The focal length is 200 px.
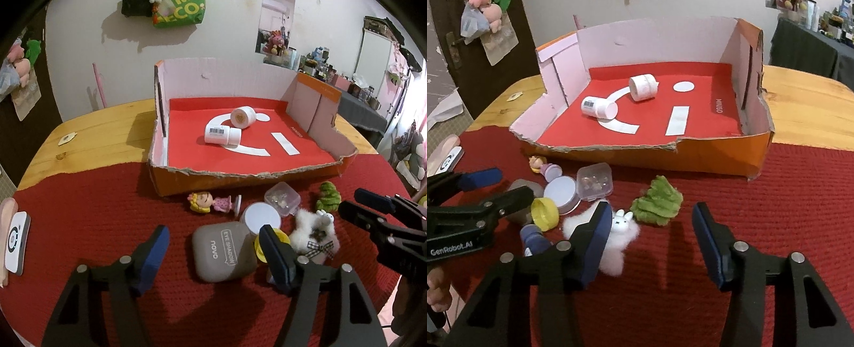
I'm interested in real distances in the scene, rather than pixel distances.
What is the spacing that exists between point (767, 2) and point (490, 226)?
57.18 inches

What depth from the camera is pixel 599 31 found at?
274mm

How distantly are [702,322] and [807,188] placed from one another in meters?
0.151

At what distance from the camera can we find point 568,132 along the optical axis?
25.0cm

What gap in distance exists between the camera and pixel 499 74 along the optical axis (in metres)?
1.049

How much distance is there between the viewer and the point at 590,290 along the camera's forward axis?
0.426ft

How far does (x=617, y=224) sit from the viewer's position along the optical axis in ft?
0.463

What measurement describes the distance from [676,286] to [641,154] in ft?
0.337

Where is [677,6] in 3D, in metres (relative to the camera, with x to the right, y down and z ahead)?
(0.212, -1.001, 0.885)

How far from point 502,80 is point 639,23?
4.546ft

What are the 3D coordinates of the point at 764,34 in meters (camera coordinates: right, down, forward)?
(0.771, -0.853, 0.845)

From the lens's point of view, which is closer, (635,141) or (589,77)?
(635,141)

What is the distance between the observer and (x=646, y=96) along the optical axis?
0.261 meters

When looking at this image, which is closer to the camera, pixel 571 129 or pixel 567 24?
pixel 571 129

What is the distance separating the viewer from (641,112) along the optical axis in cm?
25.6

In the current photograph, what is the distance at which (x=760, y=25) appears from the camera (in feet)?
2.655

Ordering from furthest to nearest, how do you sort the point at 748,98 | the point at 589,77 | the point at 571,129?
the point at 589,77
the point at 571,129
the point at 748,98

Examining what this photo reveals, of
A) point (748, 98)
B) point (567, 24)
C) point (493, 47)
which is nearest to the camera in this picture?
point (748, 98)

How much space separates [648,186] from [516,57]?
1643 mm

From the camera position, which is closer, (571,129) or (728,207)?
(728,207)

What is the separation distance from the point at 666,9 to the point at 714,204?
4.191 ft

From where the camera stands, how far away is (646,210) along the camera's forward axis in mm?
150

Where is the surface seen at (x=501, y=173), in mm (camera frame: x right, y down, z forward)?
(-160, 4, 191)
